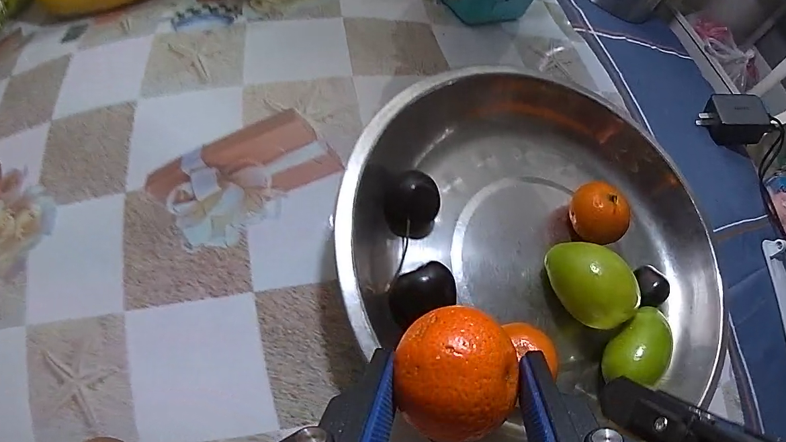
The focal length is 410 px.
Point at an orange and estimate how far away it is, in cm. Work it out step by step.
Location: (455, 361)
Edge pixels: (394, 375), (518, 375)
Size in pixels = 518 - 394 = 124 px
Real size ~ 3.2 cm
Depth = focal length * real size / size in pixels = 410 * 3.2 / 124 = 10.6 cm
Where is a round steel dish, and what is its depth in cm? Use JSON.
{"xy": [508, 143], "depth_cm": 24.5}
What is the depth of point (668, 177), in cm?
24.9
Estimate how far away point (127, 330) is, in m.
0.14
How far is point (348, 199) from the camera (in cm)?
16.4
